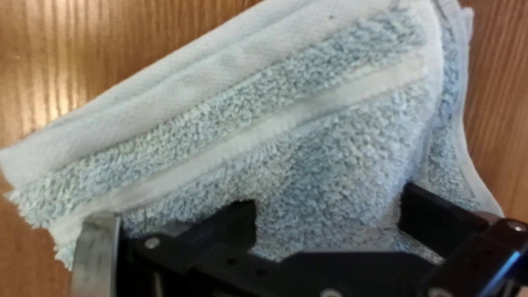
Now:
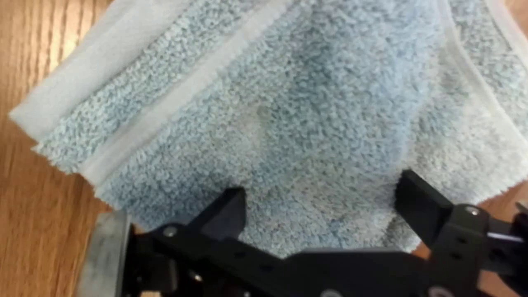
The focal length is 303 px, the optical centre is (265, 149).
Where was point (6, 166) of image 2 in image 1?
out of view
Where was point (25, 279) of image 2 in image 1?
out of view
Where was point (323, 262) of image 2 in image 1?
on the gripper
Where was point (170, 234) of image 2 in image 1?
on the gripper
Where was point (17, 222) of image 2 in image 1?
out of view
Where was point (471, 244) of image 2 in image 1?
on the gripper
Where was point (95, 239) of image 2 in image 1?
on the gripper
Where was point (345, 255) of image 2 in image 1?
on the gripper
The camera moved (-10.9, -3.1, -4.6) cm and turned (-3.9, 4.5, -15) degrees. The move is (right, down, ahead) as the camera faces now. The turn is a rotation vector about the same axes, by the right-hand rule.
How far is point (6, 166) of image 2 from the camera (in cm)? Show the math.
In image 1: out of view, so can't triangulate
Depth by eye: about 12.6 cm
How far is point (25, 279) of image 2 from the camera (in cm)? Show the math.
In image 1: out of view, so can't triangulate
Depth by eye: about 14.7 cm
